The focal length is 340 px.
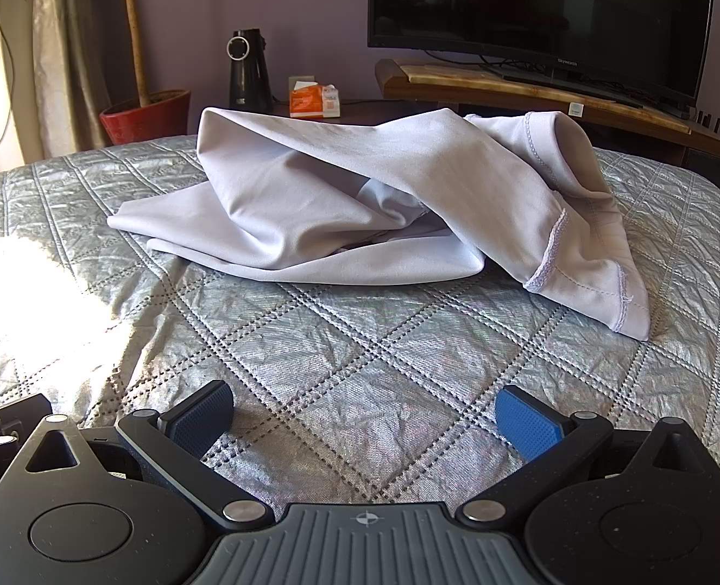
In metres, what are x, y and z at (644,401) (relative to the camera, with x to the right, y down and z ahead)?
(0.130, 0.050, 0.142)

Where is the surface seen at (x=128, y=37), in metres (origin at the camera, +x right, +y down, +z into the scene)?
(-0.779, -0.855, 0.949)

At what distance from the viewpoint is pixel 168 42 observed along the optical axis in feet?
3.372

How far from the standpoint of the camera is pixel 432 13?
0.800m

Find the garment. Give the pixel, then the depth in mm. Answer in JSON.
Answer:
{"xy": [346, 205], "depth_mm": 210}

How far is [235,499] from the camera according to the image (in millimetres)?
61

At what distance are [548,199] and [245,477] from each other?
0.198m

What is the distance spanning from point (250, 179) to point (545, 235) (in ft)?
0.553

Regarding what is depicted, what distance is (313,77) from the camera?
115.1 centimetres

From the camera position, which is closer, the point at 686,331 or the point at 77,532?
the point at 77,532

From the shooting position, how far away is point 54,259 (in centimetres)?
23.1

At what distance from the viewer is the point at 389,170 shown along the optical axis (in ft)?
0.618

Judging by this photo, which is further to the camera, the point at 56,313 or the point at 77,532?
the point at 56,313

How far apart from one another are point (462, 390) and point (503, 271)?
0.091 meters

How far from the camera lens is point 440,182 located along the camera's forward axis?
189 millimetres

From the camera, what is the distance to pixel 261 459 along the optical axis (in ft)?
0.426

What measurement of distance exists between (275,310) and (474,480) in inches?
4.77

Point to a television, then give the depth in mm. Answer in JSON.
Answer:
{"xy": [542, 5], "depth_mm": 753}

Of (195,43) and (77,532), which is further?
(195,43)
